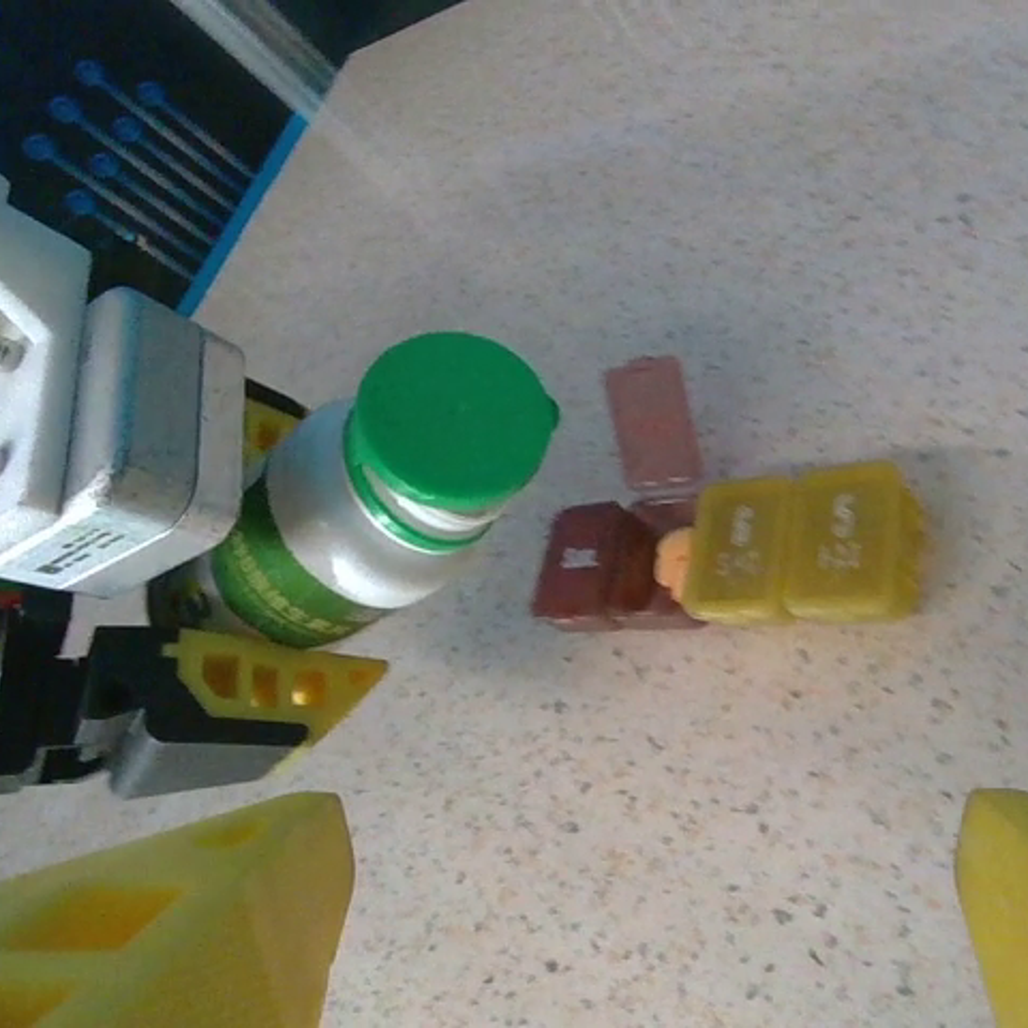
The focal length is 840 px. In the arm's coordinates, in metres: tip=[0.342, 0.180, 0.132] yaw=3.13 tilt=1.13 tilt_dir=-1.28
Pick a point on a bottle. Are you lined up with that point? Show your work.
Bottle: at (371, 504)
Spot straight below the gripper: (958, 945)
Offset right in the image ≈ -0.070 m
Offset up in the image ≈ 0.075 m
Image right, in the arm's axes = (cos(yaw), sin(yaw)) = (cos(3.13), sin(3.13)) = (-1.000, 0.012)
Image up, in the arm's axes = (-sin(yaw), cos(yaw)) = (-0.012, -1.000)
Move = offset right × image right + offset up × image up = -0.070 × (-1.000, 0.012) + 0.075 × (-0.012, -1.000) = (0.069, -0.076) m
Target = tip + move = (0.342, 0.180) + (0.069, -0.076) = (0.411, 0.104) m
Distance to move = √(0.069² + (-0.076)²) = 0.103 m
Lined up (within 0.02 m)? 0.103 ≥ 0.02, so no
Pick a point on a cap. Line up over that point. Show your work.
Cap: at (452, 416)
Spot straight below the gripper: (958, 945)
Offset right in the image ≈ -0.049 m
Offset up in the image ≈ 0.089 m
Image right, in the arm's axes = (cos(yaw), sin(yaw)) = (cos(3.13), sin(3.13)) = (-1.000, 0.012)
Image up, in the arm's axes = (-sin(yaw), cos(yaw)) = (-0.012, -1.000)
Move = offset right × image right + offset up × image up = -0.049 × (-1.000, 0.012) + 0.089 × (-0.012, -1.000) = (0.048, -0.090) m
Target = tip + move = (0.342, 0.180) + (0.048, -0.090) = (0.390, 0.090) m
Distance to move = √(0.048² + (-0.090)²) = 0.102 m
Already lined up (within 0.02 m)? 0.102 ≥ 0.02, so no
